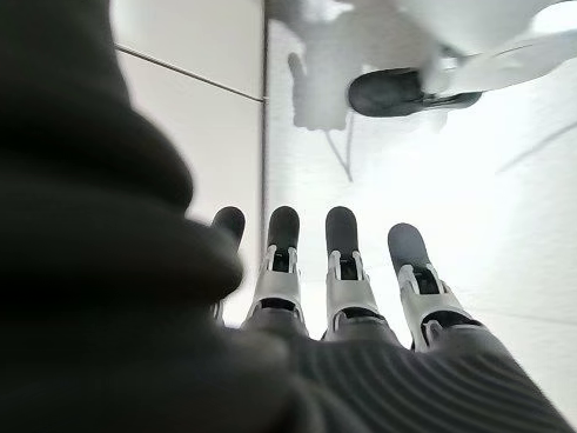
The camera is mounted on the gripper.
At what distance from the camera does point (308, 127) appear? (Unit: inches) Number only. 22.2
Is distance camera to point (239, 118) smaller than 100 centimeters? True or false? true
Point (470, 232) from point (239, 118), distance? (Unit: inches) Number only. 14.8
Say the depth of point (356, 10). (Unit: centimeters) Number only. 51.4
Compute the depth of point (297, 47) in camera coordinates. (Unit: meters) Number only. 0.542
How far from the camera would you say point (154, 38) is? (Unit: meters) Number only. 0.279
